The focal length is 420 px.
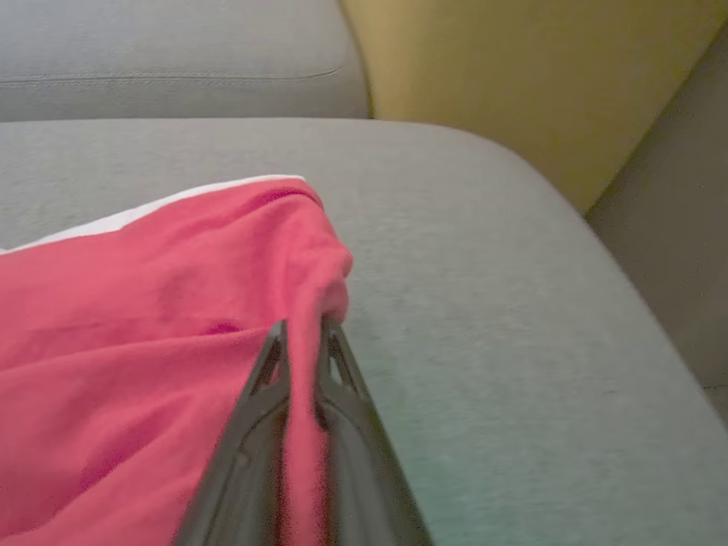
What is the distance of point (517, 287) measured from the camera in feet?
0.80

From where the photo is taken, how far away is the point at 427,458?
168mm

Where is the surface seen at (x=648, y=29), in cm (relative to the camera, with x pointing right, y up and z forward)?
(25.4, 21.8, 42.0)

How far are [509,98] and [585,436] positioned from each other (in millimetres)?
357

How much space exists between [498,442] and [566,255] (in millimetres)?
138

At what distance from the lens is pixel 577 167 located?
52.8 centimetres

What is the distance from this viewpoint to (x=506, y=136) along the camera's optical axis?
0.48 meters

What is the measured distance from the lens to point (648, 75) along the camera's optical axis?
457 millimetres

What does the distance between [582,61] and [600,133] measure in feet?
0.32

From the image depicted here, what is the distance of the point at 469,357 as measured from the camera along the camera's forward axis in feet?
0.67

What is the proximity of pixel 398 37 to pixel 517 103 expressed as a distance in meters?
0.14

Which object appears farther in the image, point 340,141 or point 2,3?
point 2,3

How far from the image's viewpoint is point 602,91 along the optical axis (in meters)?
0.46

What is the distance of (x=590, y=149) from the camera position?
0.51m

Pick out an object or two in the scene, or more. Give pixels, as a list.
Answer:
- folded red garment (94, 334)

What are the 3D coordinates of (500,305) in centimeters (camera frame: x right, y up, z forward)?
(7.0, -1.8, 23.1)

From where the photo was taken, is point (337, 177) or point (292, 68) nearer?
point (337, 177)

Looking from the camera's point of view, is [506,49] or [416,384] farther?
[506,49]
